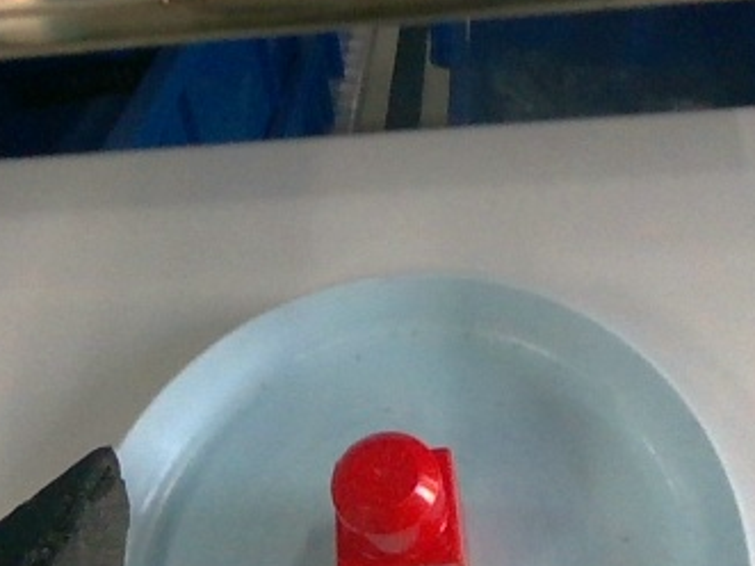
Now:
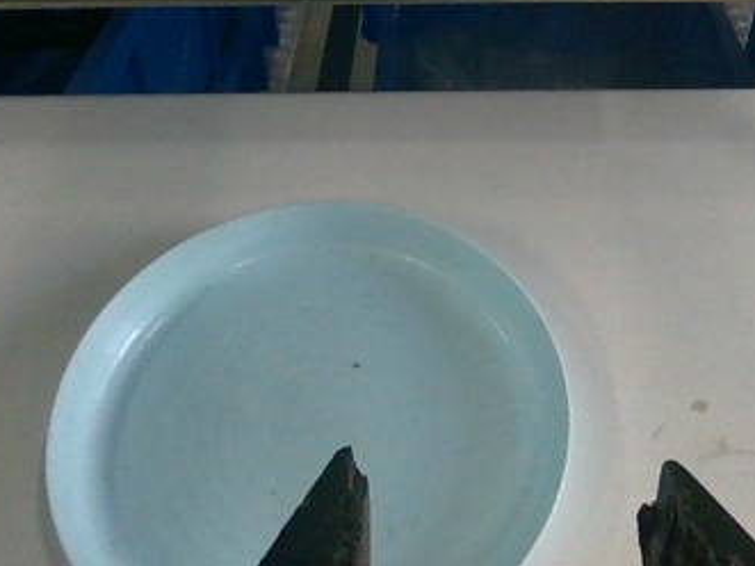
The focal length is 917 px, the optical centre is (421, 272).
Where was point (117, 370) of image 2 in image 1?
[154, 501]
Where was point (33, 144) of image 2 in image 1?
[62, 213]
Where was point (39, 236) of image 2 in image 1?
[67, 324]
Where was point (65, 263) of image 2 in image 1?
[96, 357]
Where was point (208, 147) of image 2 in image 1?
[263, 205]
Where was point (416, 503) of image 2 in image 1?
out of view
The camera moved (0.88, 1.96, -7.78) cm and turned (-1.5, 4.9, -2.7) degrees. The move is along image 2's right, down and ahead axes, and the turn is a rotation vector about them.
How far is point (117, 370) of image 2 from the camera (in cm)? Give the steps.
Match in image 1: (154, 501)
Lens distortion: small
Corrected for the turn = (154, 501) rotated by (1.5, -4.9, 2.7) degrees = (58, 467)
Shift in y = 467 - 370 = 97 px
Pixels from centre = 467 - 272 = 195 px
Depth = (focal length * move down - pixels from centre * move ahead) / shift = (917 * 1.96 - 195 * (-7.78)) / 97 = (1797.32 - (-1517.1)) / 97 = 3314.42 / 97 = 34.2 cm
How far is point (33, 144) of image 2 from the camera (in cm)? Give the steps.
Match in image 1: (62, 213)
Lens distortion: small
Corrected for the turn = (62, 213) rotated by (1.5, -4.9, 2.7) degrees = (-29, 167)
Shift in x = -29 - 33 = -62 px
Pixels from centre = -29 - 421 = -450 px
Depth = (focal length * move right - pixels from centre * move ahead) / shift = (917 * 0.88 - (-450) * (-7.78)) / (-62) = (806.96 - 3501) / (-62) = -2694.04 / (-62) = 43.5 cm
